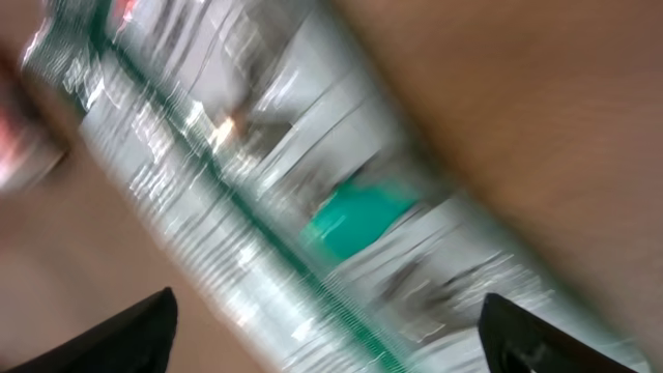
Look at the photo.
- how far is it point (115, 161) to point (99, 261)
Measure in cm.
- 8.5 cm
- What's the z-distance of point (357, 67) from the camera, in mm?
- About 113 mm from the camera.
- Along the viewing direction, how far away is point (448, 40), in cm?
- 10.0 cm or so.
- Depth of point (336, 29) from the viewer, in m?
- Its depth is about 0.112 m.
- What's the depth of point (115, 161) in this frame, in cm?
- It's roughly 17.9 cm from the lens.
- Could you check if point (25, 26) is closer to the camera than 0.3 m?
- yep
